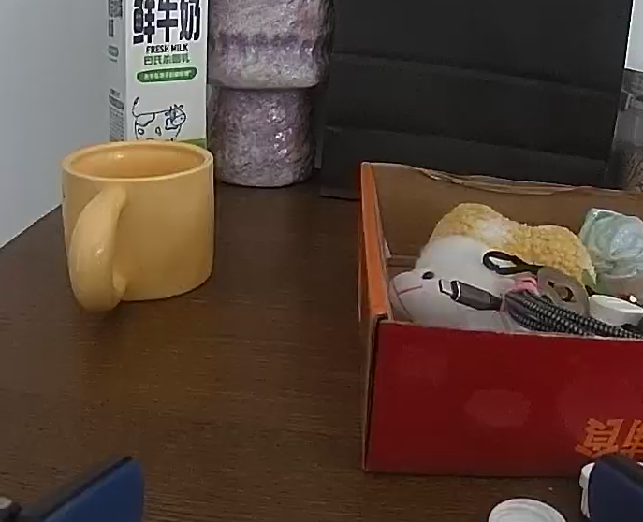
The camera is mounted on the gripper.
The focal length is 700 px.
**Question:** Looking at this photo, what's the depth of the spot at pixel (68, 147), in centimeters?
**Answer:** 76.1

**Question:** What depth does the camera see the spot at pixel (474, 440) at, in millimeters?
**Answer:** 264

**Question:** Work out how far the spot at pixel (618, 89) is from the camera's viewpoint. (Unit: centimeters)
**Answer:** 55.3

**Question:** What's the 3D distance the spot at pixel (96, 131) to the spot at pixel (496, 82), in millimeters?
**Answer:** 440

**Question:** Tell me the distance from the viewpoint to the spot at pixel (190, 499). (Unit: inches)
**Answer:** 10.1

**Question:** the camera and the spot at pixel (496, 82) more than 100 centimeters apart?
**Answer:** no

